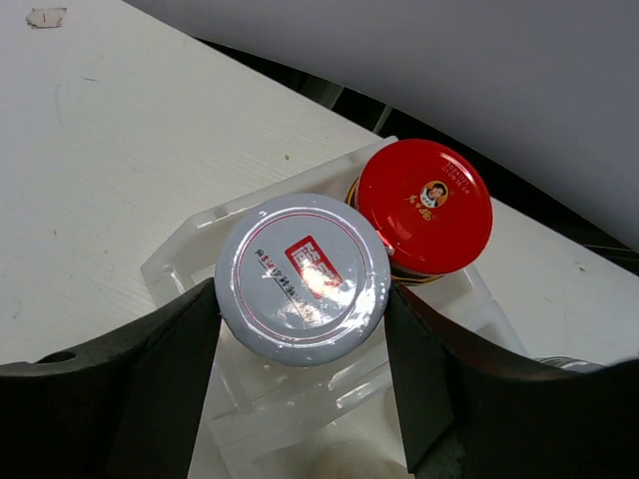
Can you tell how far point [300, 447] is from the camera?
Point [300, 447] sits about 10.2 inches away.

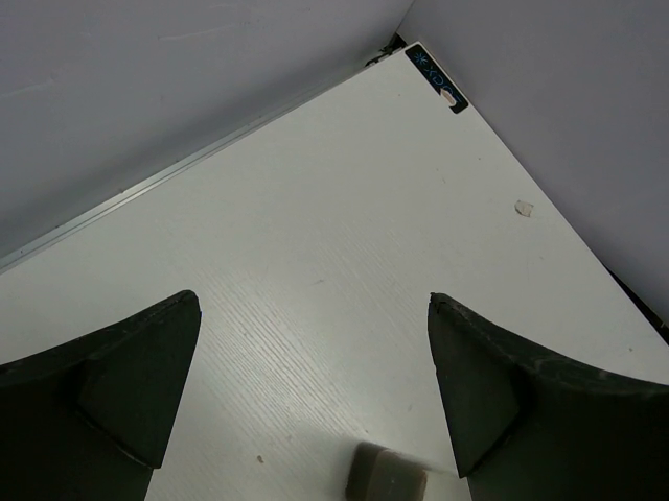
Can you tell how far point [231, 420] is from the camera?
Point [231, 420] sits about 13.7 inches away.

